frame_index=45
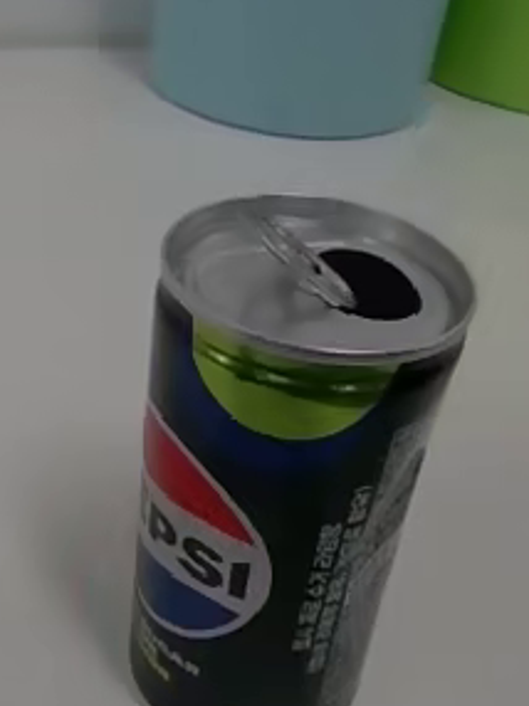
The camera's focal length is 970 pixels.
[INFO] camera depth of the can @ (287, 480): 15.3 centimeters
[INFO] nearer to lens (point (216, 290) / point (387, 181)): point (216, 290)
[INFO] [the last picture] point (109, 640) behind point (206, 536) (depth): 4.6 centimeters
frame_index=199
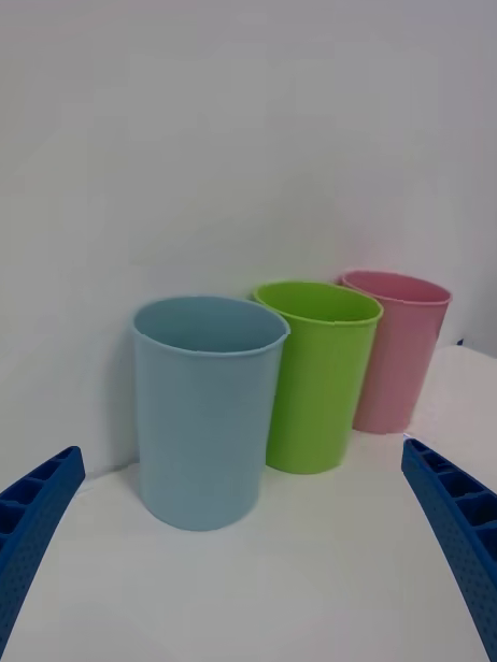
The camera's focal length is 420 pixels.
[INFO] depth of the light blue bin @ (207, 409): 39.9 centimeters
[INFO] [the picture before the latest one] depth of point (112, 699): 19.8 centimeters
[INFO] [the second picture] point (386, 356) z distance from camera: 61.3 centimeters
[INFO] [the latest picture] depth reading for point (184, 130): 44.4 centimeters
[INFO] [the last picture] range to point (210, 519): 45.9 centimeters
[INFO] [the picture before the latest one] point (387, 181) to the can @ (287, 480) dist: 31.9 centimeters
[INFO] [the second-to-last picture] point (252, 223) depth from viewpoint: 17.2 centimeters
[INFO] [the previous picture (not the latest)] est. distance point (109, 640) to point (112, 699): 1.5 centimeters
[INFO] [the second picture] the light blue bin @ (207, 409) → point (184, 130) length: 29.0 centimeters
